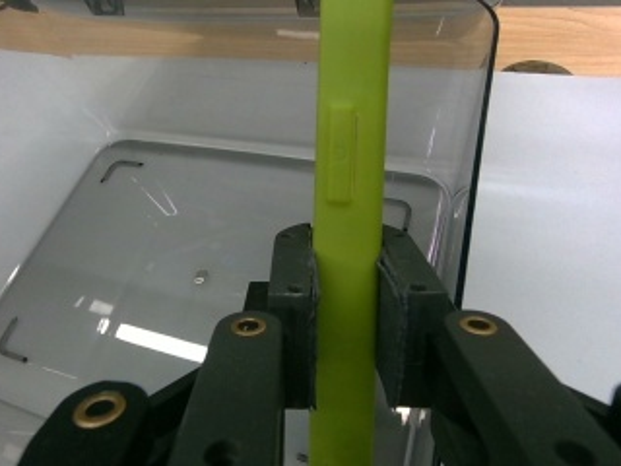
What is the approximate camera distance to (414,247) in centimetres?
9.4

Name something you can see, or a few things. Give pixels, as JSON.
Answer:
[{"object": "lime-green phone case", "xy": [346, 166]}, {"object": "clear plastic box", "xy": [88, 224]}]

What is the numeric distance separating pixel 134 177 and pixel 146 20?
0.096m

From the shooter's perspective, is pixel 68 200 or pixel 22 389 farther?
pixel 68 200

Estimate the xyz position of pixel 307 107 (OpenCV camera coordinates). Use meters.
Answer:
(-0.002, -0.078, 0.262)

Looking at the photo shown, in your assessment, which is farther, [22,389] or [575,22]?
[575,22]

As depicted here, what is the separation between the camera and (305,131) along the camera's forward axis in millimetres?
254

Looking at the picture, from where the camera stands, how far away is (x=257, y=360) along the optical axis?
0.062 meters

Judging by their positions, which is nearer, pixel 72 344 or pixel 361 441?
pixel 361 441

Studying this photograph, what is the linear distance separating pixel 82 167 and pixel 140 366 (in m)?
0.146

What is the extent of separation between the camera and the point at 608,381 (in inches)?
6.31

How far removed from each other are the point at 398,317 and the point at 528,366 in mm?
23

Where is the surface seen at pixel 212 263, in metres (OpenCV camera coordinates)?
(-0.051, 0.016, 0.217)

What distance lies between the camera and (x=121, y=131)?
28.3 centimetres

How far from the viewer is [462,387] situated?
62 millimetres

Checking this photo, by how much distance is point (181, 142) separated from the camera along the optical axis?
0.267m

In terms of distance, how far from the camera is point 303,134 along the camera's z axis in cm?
25.2

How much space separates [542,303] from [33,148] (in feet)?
0.917
